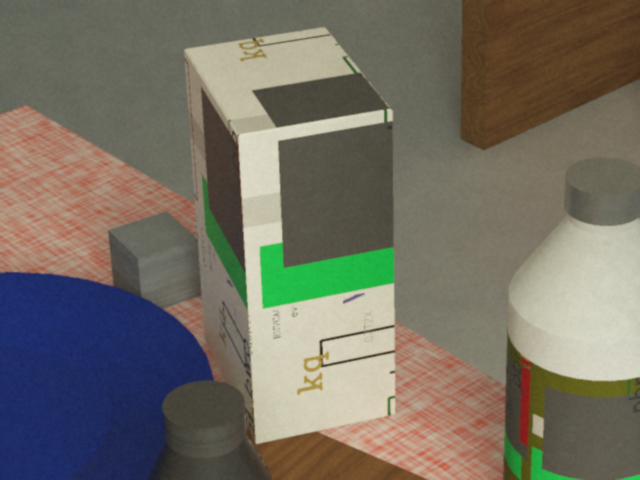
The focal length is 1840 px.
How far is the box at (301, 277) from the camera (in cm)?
83.9
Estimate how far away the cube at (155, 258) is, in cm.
96.1
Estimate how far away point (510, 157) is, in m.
2.929
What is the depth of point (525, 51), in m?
2.921
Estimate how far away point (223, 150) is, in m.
0.790
